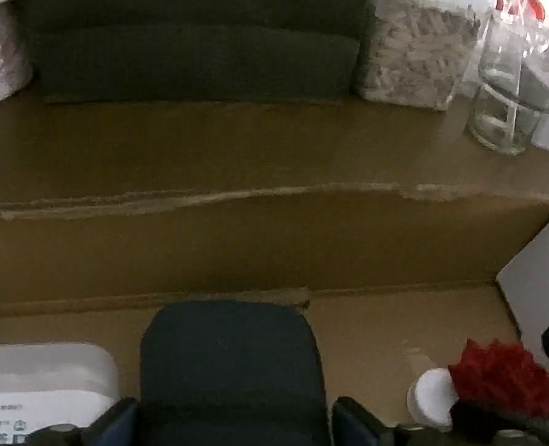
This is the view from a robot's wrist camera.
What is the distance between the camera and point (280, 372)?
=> Along the camera's viewing axis, point (280, 372) is 6.1 in out.
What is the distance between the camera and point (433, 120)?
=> Along the camera's viewing axis, point (433, 120) is 15.6 in out.
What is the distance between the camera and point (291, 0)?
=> Along the camera's viewing axis, point (291, 0) is 12.6 in out.
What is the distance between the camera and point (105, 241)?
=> Along the camera's viewing axis, point (105, 241) is 7.1 in out.
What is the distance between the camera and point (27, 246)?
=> Along the camera's viewing axis, point (27, 246) is 6.8 in out.
